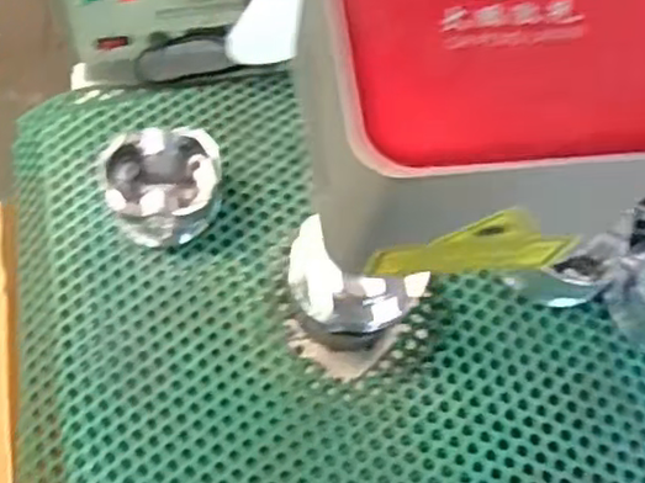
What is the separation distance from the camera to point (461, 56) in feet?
0.807

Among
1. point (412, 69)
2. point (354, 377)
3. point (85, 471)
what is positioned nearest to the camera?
point (412, 69)

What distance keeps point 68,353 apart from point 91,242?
0.282 feet

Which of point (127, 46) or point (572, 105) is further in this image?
point (127, 46)

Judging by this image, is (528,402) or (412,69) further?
(528,402)

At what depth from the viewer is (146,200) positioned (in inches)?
22.04

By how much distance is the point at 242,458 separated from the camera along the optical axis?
558 millimetres

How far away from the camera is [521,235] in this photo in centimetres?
29.1

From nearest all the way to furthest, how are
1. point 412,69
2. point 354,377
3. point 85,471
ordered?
point 412,69
point 85,471
point 354,377

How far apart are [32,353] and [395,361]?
0.855 feet

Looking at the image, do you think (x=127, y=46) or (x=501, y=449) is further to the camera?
(x=127, y=46)

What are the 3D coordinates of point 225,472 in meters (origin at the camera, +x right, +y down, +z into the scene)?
(-0.067, 0.156, 0.554)

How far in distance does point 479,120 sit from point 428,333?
38.6 cm

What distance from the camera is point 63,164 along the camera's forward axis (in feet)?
2.023

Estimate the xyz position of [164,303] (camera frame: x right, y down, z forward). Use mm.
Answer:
(-117, 46, 588)

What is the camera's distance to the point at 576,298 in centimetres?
62.6

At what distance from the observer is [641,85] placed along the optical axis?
0.246 meters

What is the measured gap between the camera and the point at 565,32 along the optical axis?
253 millimetres

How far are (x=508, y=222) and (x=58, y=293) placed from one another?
394 millimetres

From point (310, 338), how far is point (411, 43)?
0.382 m

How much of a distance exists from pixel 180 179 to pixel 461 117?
38.6 cm

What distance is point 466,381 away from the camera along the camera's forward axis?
0.597m

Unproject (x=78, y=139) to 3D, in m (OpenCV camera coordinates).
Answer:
(-0.196, -0.081, 0.623)
